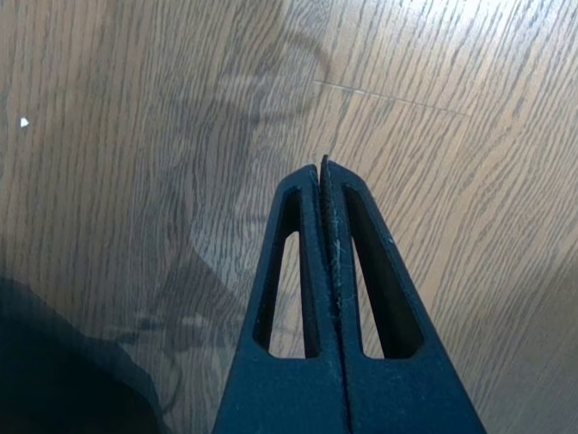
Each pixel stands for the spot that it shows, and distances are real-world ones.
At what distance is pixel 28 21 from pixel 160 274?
0.791ft

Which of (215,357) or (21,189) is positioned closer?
(21,189)

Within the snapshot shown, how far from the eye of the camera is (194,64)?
1.392ft

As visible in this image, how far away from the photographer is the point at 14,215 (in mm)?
489

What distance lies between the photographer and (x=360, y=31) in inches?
16.15

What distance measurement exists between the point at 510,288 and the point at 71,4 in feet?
1.408

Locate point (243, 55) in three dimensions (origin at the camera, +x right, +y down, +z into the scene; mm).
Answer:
(-36, -125, 420)

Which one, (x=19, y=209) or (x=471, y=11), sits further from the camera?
(x=19, y=209)

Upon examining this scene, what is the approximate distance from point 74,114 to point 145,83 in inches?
2.67

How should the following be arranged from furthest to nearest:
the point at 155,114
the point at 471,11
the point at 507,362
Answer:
1. the point at 507,362
2. the point at 155,114
3. the point at 471,11

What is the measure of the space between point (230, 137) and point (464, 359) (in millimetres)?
301

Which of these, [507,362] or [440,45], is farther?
[507,362]

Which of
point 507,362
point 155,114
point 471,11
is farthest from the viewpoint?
point 507,362

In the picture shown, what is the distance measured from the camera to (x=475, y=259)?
0.478 m

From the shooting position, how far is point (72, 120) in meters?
0.447

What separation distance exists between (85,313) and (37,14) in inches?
10.99

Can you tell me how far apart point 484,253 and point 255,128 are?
222 millimetres

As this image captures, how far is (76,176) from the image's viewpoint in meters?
0.470

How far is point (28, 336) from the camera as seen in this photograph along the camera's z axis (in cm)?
47.0

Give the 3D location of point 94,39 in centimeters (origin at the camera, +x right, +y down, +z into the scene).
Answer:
(-15.2, -13.8, 41.7)

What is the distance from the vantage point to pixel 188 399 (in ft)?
1.901

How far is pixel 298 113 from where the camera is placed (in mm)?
440

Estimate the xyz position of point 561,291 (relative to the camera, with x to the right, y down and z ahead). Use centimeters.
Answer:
(23.5, 6.4, 48.2)
